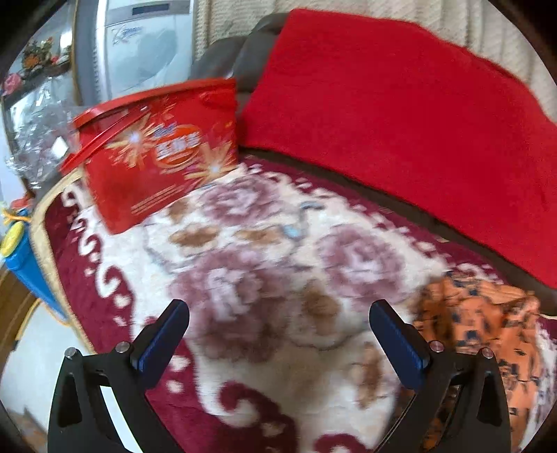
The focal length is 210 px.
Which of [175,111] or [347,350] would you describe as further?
[175,111]

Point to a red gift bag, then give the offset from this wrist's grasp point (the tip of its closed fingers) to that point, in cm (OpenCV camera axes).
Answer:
[157, 153], offset (-16.9, -15.2, 11.4)

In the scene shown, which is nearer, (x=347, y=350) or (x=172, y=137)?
(x=347, y=350)

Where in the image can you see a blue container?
(21, 258)

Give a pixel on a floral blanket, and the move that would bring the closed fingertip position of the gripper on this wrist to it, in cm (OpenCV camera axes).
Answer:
[265,251], offset (-1.5, -2.0, 11.5)

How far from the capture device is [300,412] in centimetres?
13.5

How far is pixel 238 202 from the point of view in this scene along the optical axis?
1.022 ft

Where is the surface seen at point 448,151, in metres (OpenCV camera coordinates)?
(0.343, -0.175, 0.300)

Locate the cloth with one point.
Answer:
[487, 321]

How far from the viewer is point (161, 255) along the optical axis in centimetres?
22.6

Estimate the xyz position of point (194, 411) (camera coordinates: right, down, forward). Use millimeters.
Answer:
(-71, 145, 125)

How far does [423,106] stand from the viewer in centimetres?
30.4

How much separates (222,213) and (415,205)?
1.142 feet

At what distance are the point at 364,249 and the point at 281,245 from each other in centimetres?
10.9

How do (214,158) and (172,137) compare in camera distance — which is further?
(214,158)

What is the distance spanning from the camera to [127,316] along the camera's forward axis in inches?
6.73

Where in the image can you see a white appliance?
(146, 45)

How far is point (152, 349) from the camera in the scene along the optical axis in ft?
0.21

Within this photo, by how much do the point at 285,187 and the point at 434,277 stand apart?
0.28 metres

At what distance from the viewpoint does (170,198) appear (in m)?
0.30

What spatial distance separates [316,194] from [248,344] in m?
0.26

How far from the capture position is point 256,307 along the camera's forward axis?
195 millimetres

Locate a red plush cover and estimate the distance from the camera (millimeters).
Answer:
[400,122], 331 millimeters
